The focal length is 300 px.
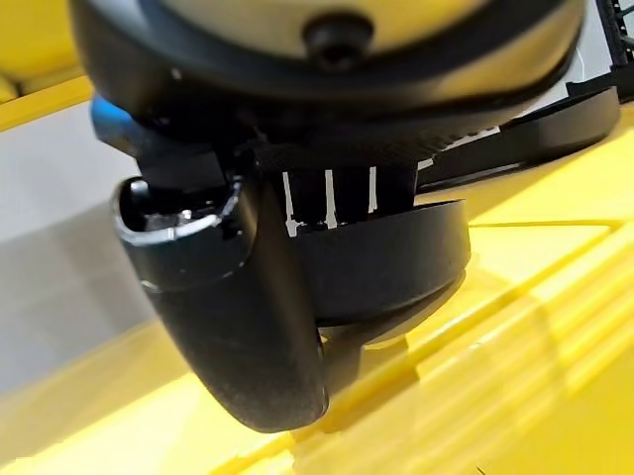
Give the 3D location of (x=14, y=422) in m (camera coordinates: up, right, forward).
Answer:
(-0.130, -0.225, 0.217)

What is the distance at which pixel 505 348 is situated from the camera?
0.092 meters

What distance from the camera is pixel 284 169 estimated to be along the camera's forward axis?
79mm

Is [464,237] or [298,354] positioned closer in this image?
[298,354]

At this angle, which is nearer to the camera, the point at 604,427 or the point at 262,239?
the point at 262,239

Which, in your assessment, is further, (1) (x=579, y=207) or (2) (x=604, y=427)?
(1) (x=579, y=207)

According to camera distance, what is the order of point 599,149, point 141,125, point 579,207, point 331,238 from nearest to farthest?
point 141,125
point 331,238
point 579,207
point 599,149

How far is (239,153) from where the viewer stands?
0.203ft

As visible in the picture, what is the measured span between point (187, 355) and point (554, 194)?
211 mm

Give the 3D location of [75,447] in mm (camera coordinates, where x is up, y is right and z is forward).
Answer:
(-93, -112, 137)

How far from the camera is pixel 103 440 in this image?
0.133m

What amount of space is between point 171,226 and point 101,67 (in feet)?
0.095

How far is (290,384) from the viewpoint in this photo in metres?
0.073

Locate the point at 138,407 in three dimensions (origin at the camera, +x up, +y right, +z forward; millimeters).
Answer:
(-82, -91, 152)

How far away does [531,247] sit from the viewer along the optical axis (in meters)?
0.124

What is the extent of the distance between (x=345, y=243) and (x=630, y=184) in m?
0.160

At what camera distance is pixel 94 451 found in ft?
0.416

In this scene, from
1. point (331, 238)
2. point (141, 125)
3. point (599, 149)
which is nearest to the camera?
point (141, 125)

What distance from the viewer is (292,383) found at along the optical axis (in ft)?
0.241

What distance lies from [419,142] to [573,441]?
0.107 m

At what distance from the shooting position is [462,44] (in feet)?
0.153

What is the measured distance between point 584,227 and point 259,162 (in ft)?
0.444

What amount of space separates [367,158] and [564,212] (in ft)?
0.411
